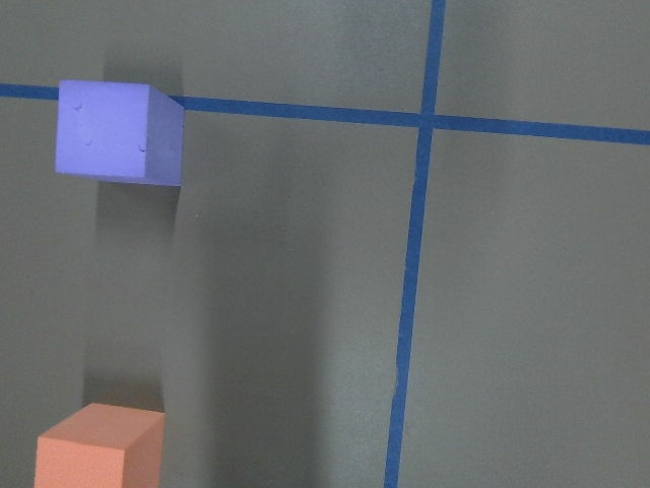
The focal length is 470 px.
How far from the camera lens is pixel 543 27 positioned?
0.338 metres

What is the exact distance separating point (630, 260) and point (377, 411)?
0.214 meters

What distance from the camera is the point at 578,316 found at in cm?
34.1

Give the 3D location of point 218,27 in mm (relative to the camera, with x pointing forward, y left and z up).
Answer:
(357, 81, 163)

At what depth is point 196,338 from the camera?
36.4 centimetres

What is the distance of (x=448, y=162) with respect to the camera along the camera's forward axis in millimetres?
346

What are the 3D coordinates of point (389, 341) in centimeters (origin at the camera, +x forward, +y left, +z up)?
(35.2, -4.8, -7.4)

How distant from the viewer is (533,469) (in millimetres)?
346

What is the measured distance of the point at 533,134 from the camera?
340 mm

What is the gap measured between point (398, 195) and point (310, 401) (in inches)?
6.67

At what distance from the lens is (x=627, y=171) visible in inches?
13.21

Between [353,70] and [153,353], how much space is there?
0.266m

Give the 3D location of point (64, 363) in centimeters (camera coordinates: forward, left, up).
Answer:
(37.3, 20.8, -9.7)

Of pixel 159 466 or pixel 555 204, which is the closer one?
pixel 555 204

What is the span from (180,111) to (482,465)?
348 mm

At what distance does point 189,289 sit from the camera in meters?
0.363

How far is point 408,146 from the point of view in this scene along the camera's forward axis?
34.8 cm

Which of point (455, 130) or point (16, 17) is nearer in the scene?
point (455, 130)

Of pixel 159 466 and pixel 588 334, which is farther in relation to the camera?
pixel 159 466

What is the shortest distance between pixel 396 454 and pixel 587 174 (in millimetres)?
250

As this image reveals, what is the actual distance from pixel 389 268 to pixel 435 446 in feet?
0.452
